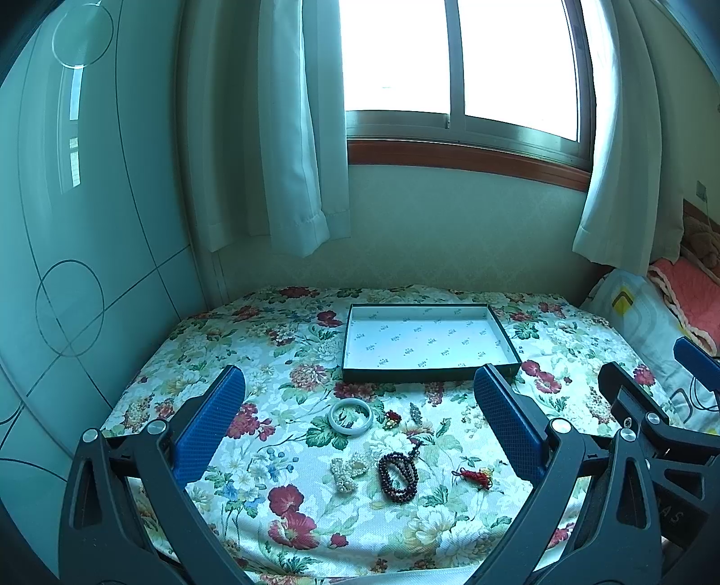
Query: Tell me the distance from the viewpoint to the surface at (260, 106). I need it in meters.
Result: 0.455 meters
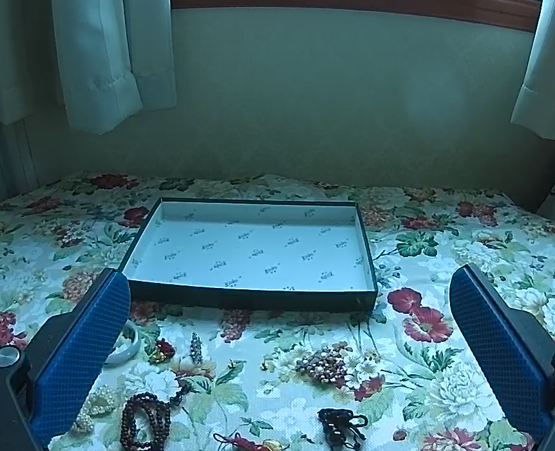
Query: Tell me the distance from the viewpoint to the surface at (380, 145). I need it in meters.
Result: 0.816 meters
